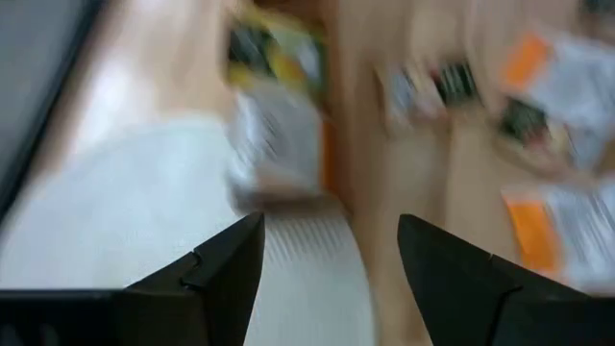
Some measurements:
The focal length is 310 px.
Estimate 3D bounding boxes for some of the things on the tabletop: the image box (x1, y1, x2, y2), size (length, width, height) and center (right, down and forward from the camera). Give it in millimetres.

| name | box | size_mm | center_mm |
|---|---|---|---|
| small food packet | [227, 81, 334, 209] | [85, 64, 80] | [-13, -15, 227] |

